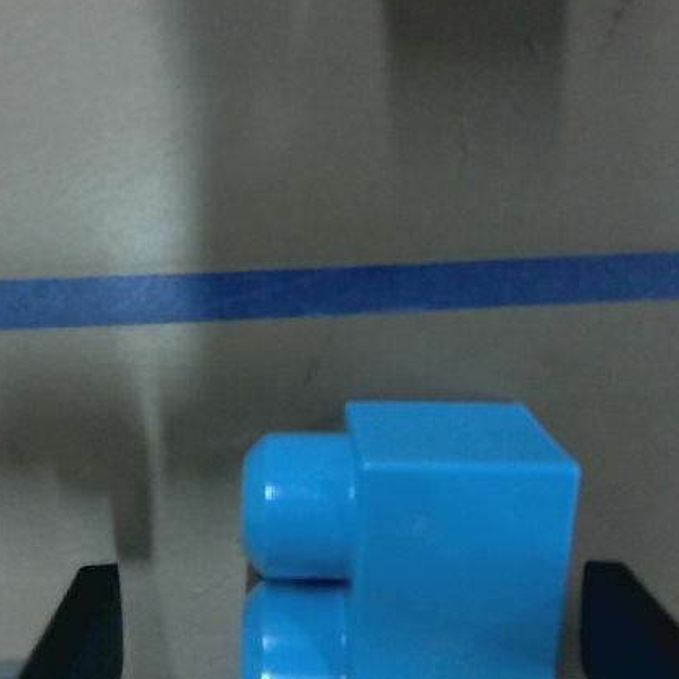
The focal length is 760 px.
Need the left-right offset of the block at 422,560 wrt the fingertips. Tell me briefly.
Estimate: 0.9 centimeters to the right.

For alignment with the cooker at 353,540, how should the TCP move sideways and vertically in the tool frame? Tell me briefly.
This photo doesn't show any cooker.

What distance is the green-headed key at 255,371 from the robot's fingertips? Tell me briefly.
This photo doesn't show any green-headed key.

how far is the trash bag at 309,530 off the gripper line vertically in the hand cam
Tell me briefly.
No trash bag in view, so I can't say.

